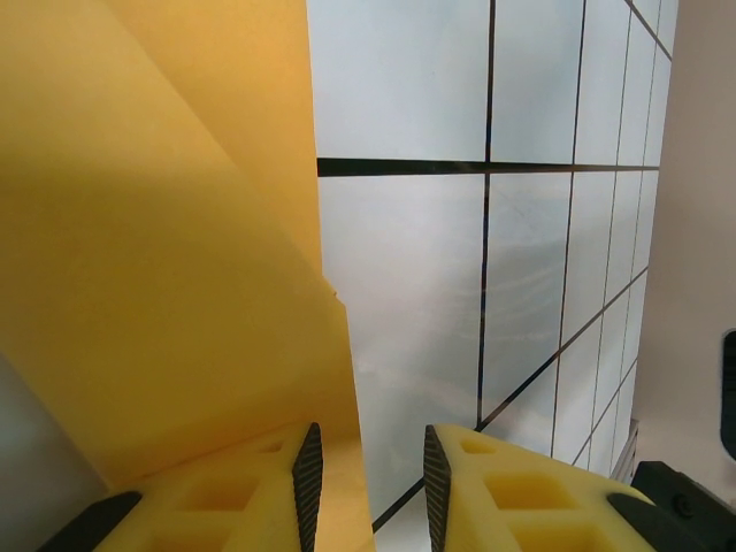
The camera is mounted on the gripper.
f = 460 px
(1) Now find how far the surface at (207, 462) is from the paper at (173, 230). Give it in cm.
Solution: 3.8 cm.
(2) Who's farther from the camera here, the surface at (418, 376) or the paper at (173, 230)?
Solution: The surface at (418, 376).
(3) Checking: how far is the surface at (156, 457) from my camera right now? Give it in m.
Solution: 0.069 m.
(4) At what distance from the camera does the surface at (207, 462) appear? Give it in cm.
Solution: 7.3 cm.
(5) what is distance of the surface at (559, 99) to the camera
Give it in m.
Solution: 0.206 m.
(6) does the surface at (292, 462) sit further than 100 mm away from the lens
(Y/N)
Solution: N.
